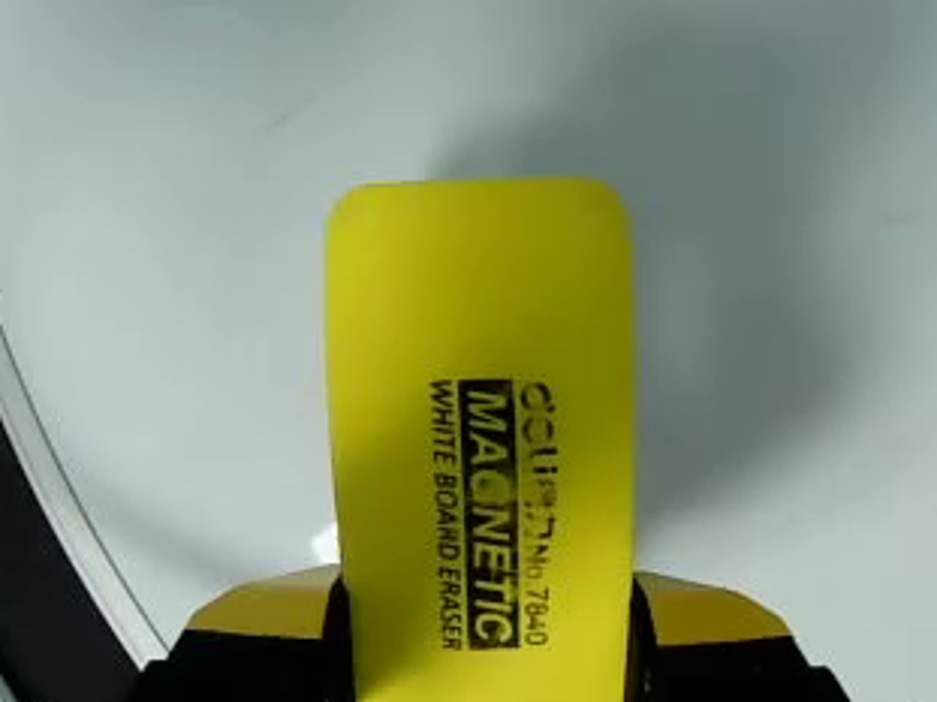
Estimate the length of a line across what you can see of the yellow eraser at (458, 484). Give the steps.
Real size ≈ 4.3 cm
Edges: (335, 487), (630, 480)
Size in pixels = √((630 − 335)² + (487 − 480)²) = 295 px
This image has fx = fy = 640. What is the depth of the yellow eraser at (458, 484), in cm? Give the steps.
Depth = focal length × real size / size in pixels = 640 × 4.3 / 295 = 9.3 cm
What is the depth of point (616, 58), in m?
0.15
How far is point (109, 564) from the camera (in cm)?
16.1
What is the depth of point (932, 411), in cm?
14.0
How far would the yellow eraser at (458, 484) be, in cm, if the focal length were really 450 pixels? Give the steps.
Depth = focal length × real size / size in pixels = 450 × 4.3 / 295 = 6.6 cm
